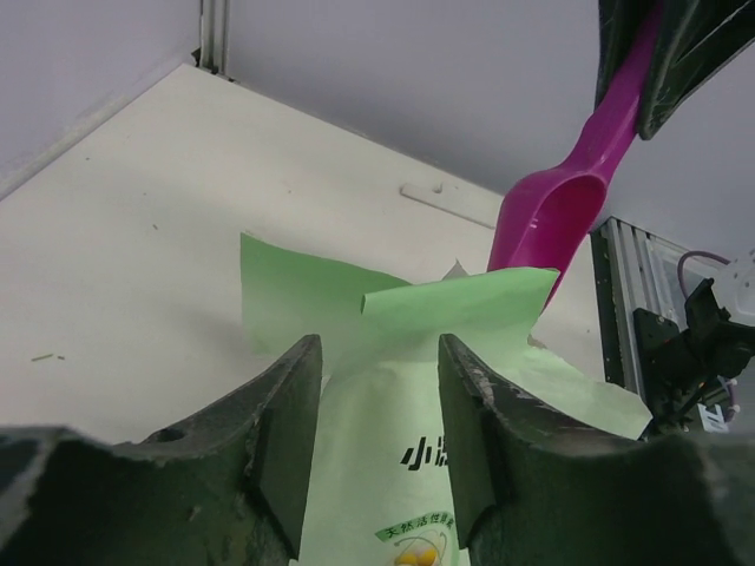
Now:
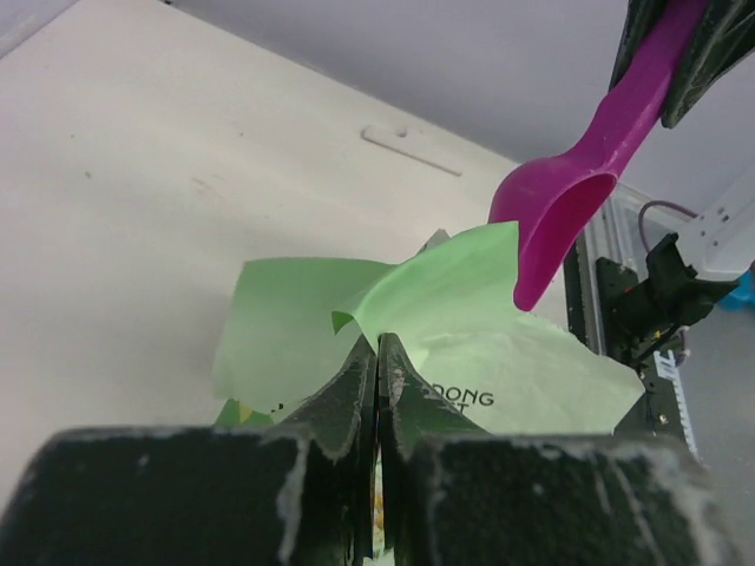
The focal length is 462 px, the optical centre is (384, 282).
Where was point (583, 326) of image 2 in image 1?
[621, 376]
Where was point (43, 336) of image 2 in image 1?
[108, 367]
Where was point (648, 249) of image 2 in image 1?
[686, 297]
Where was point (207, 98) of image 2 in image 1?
[260, 159]
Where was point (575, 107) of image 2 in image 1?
hidden
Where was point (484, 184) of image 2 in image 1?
hidden
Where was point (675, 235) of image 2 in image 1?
[711, 280]
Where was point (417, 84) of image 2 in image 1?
[452, 144]
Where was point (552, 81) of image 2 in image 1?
hidden
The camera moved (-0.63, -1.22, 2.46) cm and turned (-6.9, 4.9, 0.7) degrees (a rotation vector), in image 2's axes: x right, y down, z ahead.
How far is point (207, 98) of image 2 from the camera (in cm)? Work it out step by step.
In image 1: (260, 159)
Lens distortion: small
Without the rotation = (260, 159) rotated by (6.9, -4.9, -0.7) degrees = (208, 95)
Parallax in y = 95 - 98 = -3 px, too small to triangulate
Estimated depth ≈ 55.5 cm
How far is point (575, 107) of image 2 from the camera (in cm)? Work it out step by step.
In image 1: hidden, so can't triangulate
Estimated depth ≈ 72.5 cm
